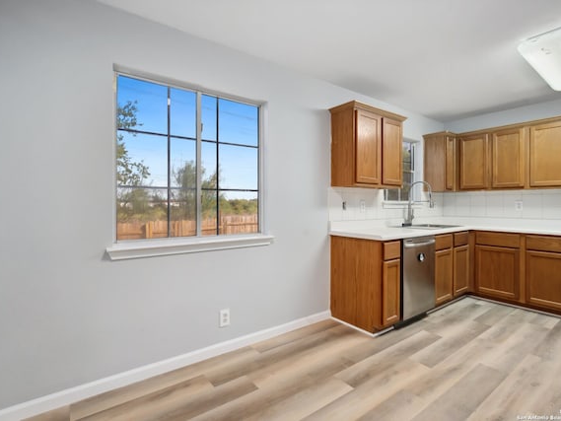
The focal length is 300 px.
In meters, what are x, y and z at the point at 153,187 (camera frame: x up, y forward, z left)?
(0.16, 2.19, 0.91)

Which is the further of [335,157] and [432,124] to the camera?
[432,124]

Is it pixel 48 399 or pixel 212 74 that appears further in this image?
pixel 212 74

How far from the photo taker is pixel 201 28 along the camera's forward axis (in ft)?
7.15

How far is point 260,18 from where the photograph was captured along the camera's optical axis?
80.9 inches

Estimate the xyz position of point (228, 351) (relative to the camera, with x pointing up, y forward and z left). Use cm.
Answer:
(-111, 240, 41)

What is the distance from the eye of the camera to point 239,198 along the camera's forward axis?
8.56ft

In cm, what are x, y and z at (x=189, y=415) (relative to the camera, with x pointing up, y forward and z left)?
(-114, 170, 50)

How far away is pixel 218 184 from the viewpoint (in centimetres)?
249

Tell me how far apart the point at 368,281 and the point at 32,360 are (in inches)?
94.8

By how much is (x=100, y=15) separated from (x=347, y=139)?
6.94ft

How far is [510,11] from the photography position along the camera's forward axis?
1.91 m

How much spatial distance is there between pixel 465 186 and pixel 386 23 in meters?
2.82

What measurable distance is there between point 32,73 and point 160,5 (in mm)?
844

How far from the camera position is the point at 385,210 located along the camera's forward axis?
3701mm

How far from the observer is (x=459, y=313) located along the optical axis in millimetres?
3232

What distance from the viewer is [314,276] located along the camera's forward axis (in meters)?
3.00

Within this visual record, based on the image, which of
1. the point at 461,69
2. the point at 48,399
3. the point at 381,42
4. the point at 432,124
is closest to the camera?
the point at 48,399

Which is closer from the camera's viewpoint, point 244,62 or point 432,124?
point 244,62

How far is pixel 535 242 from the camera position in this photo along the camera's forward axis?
3.16m

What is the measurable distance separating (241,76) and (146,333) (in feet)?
6.78

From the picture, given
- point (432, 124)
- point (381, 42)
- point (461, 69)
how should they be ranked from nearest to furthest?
point (381, 42) < point (461, 69) < point (432, 124)

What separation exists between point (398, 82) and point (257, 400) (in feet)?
10.0
